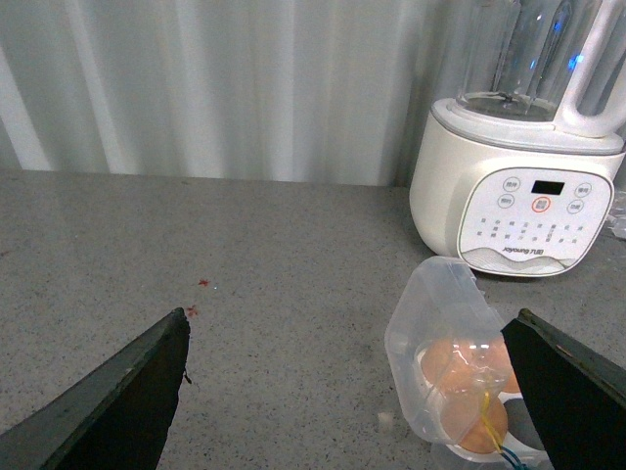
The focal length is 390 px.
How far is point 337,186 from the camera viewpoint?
69.2 cm

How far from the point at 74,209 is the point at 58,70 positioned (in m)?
0.217

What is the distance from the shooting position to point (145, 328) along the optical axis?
1.212 feet

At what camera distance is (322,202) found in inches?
25.04

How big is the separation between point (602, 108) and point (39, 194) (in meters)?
0.754

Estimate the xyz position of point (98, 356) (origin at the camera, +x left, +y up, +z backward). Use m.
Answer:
(0.186, -0.101, -0.338)

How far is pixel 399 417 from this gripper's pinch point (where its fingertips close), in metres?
0.240

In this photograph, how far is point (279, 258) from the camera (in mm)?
483

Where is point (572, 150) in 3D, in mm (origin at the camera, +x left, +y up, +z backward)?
(-253, 88, -376)

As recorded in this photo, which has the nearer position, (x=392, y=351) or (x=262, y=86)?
(x=392, y=351)

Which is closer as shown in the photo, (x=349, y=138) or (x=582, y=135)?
(x=582, y=135)

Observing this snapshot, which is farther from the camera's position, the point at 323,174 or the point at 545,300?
the point at 323,174

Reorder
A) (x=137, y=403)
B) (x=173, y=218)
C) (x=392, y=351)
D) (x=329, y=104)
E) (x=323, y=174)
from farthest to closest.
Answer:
(x=323, y=174)
(x=329, y=104)
(x=173, y=218)
(x=392, y=351)
(x=137, y=403)

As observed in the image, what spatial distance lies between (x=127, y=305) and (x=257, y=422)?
0.191 metres

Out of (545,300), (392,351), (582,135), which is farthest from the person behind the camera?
(545,300)

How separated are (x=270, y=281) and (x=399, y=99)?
361mm

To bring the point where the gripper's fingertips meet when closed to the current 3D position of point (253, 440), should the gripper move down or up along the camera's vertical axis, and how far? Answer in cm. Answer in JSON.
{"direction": "down", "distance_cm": 12.3}

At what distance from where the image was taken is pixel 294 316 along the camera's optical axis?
39.5 cm

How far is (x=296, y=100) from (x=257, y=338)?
15.45 inches

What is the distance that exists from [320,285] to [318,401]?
15.0 cm

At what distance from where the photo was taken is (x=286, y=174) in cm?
66.5

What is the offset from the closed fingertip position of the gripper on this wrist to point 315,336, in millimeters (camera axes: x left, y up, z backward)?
(6, -69, -271)

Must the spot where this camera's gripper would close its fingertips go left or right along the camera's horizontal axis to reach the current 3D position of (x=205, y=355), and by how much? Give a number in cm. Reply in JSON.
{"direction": "left", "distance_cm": 10.3}

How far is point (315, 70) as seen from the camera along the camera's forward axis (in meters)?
0.587

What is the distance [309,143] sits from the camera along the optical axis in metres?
0.636

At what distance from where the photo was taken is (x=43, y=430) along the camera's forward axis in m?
0.061

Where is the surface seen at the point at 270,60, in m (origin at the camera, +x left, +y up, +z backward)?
(0.062, 0.269, -0.579)
